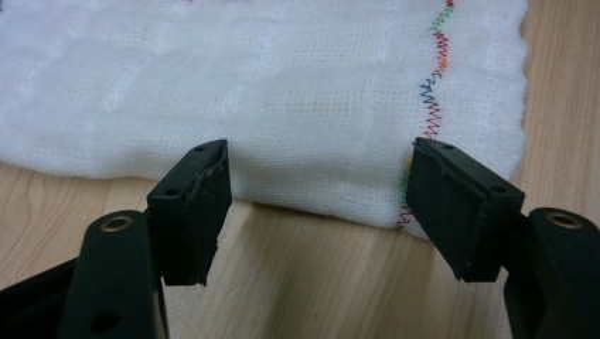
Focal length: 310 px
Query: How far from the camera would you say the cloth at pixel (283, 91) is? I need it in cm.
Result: About 11.4 cm.
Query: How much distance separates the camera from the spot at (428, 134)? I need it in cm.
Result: About 9.9 cm.
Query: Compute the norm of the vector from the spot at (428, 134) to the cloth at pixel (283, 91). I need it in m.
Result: About 0.053 m.
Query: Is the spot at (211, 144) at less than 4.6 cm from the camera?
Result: No.
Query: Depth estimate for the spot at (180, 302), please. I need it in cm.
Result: About 10.5 cm.
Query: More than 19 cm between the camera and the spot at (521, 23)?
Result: No.
